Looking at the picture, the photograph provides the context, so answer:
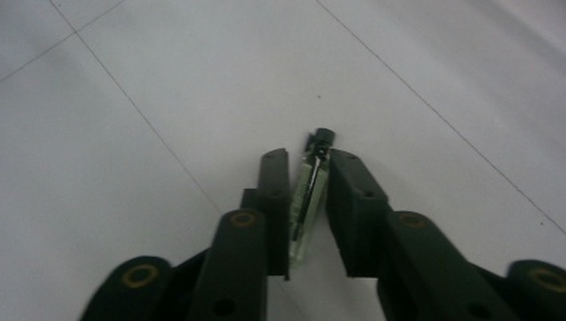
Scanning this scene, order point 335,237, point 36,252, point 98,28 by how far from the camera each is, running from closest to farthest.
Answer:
1. point 335,237
2. point 36,252
3. point 98,28

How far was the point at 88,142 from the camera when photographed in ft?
0.387

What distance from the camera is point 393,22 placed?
13.1cm

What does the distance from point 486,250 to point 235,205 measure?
3.80 inches

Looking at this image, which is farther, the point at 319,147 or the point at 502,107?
the point at 502,107

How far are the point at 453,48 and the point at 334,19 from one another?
0.178 feet

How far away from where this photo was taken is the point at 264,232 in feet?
0.215

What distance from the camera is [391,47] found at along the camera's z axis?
0.419 ft

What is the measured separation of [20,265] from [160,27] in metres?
0.110

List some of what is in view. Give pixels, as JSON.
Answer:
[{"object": "small clear glass vial", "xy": [307, 201]}]

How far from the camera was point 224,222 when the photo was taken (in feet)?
0.221

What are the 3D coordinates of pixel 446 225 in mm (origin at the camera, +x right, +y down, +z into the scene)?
(63, 25, 111)

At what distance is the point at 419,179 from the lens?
0.376 ft

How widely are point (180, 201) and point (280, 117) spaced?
52mm

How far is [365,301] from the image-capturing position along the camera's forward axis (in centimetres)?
10.5

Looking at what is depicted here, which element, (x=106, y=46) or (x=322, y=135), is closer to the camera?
(x=322, y=135)

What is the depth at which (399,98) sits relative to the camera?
0.122 meters

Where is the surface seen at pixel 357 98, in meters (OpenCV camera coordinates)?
(0.031, -0.026, 0.122)
